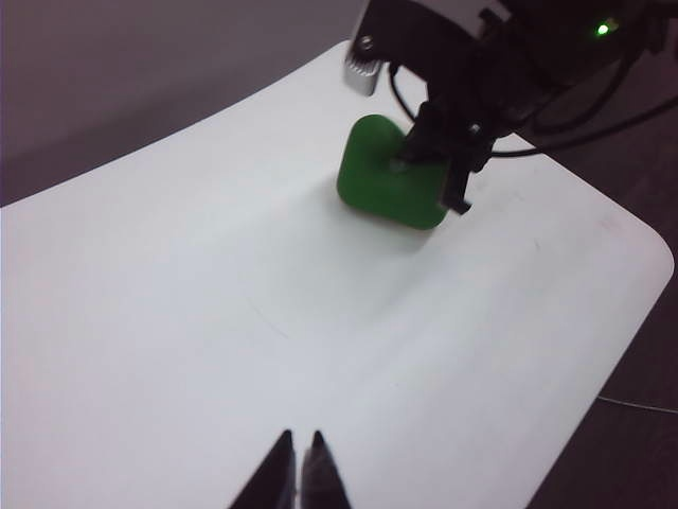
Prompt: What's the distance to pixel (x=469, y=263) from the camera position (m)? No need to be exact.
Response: 0.44 meters

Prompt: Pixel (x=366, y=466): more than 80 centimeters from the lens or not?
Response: no

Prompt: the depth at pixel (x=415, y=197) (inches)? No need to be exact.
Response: 16 inches

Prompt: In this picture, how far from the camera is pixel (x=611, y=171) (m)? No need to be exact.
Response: 1.49 meters

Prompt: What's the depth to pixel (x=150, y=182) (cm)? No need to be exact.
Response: 43 centimeters

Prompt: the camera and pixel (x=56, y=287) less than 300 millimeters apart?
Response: no

